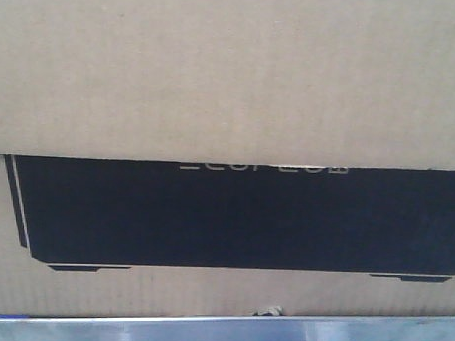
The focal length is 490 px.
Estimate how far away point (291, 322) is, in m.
0.292
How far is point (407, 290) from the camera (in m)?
0.283
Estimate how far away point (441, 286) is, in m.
0.282
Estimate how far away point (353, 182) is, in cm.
24.7
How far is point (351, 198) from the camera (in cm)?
25.1
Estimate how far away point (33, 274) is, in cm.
27.7
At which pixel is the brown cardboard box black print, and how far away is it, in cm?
(110, 162), 24.0 cm
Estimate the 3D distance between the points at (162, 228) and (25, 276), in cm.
8.6
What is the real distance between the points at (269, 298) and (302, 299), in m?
0.020
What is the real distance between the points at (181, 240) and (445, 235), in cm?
14.2
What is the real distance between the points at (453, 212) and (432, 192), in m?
0.019
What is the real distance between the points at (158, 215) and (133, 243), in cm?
2.2
